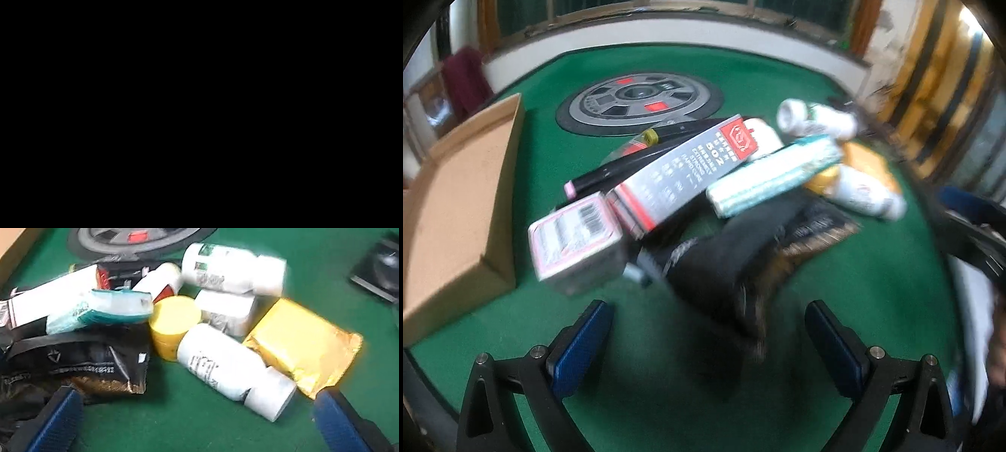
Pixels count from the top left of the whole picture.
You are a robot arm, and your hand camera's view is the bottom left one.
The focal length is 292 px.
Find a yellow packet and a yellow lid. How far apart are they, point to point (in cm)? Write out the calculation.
Yellow packet: pixel (306, 348), depth ≈ 17.2 cm
Yellow lid: pixel (174, 320), depth ≈ 19.1 cm
Offset across the image ≈ 8.5 cm
Depth offset = 19.1 − 17.2 = 1.9 cm
Straight-line distance = √(offset across the image² + depth offset²) = √(8.5² + 1.9²) = 8.7 cm
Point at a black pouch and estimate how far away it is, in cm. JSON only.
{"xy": [85, 363], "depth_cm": 17.5}
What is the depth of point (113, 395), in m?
0.168
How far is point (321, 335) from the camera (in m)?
0.175
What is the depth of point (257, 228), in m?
0.351
